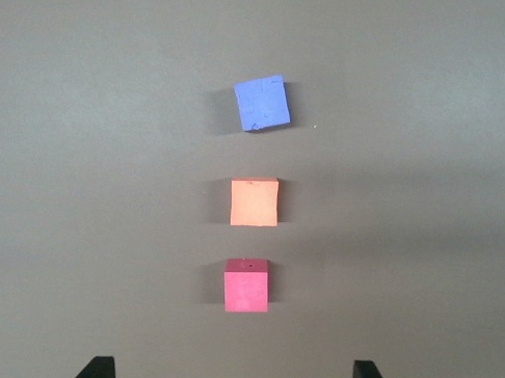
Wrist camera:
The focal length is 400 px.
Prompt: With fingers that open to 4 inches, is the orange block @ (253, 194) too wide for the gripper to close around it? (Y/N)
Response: N.

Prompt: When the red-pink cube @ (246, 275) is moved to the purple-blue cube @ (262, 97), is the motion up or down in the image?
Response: Up.

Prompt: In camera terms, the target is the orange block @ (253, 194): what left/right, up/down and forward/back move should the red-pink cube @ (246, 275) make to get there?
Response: Right 0.4 inches, then up 4.3 inches, then back 1.0 inches.

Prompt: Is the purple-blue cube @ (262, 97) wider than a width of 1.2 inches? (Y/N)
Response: Y.

